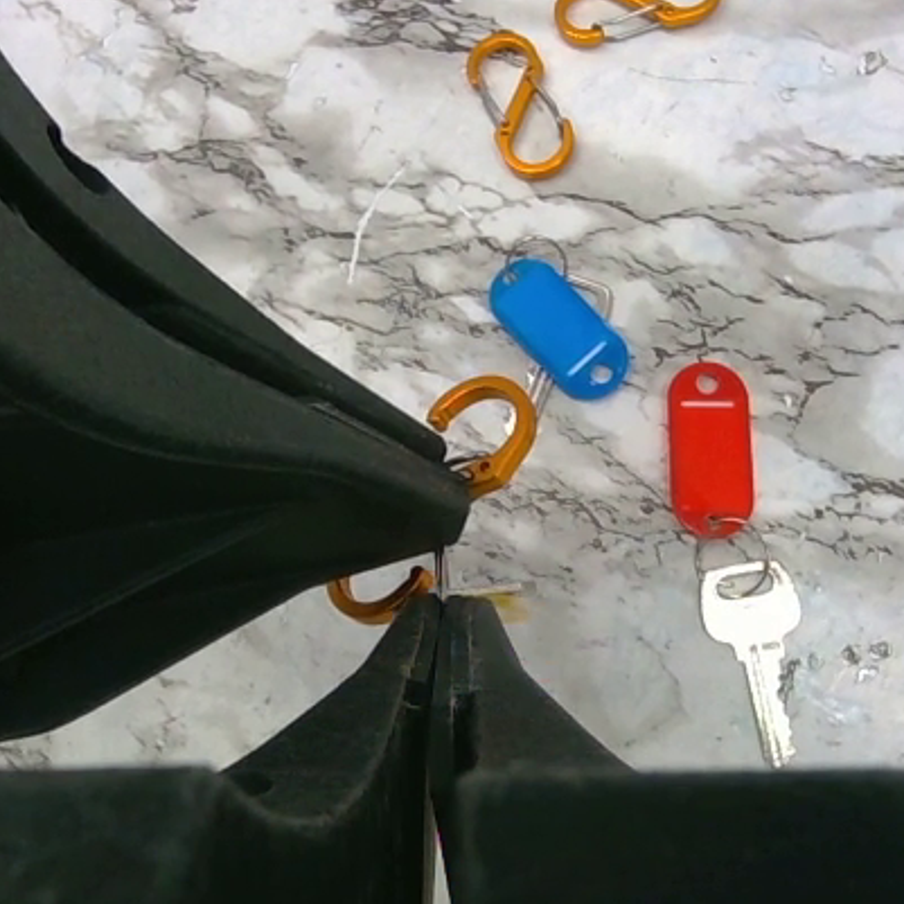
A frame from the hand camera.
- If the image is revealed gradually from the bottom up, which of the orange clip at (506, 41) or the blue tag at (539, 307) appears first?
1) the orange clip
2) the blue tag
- 2
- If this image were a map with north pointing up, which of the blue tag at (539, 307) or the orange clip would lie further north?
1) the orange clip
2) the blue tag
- 1
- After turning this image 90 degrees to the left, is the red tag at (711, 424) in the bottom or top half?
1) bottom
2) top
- 2
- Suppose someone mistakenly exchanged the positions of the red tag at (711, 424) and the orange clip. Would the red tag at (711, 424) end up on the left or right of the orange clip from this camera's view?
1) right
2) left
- 2
